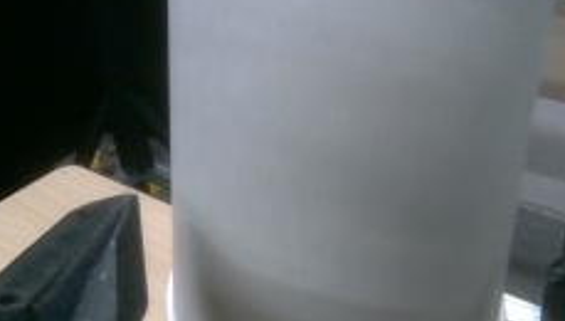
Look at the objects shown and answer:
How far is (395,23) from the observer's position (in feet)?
0.213

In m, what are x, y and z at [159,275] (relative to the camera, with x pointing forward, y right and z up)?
(0.553, -0.127, -0.119)

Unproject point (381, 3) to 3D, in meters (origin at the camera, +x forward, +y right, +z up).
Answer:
(0.064, 0.012, 0.019)

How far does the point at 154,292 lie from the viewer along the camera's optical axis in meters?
0.533

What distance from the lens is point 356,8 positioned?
0.213ft

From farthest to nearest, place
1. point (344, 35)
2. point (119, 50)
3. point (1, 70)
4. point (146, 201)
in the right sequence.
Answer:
1. point (119, 50)
2. point (1, 70)
3. point (146, 201)
4. point (344, 35)

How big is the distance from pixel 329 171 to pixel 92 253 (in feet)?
0.121

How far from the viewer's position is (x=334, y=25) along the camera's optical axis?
66mm

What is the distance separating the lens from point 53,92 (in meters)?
1.356

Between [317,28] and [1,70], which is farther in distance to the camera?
[1,70]

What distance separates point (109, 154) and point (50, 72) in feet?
1.267

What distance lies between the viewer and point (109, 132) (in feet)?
5.244

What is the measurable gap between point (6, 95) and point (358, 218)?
1.328 meters

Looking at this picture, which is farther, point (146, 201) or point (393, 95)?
point (146, 201)

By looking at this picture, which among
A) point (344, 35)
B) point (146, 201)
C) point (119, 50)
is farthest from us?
point (119, 50)

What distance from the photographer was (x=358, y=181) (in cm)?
7.2

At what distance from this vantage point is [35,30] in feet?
4.083

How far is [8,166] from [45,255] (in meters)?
1.385

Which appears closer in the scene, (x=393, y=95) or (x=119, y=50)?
(x=393, y=95)

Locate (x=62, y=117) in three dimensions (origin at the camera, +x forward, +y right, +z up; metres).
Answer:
(1.412, -0.568, 0.111)

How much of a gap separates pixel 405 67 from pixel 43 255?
5.6 centimetres

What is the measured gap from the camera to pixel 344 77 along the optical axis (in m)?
0.067

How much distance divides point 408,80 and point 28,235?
640 mm
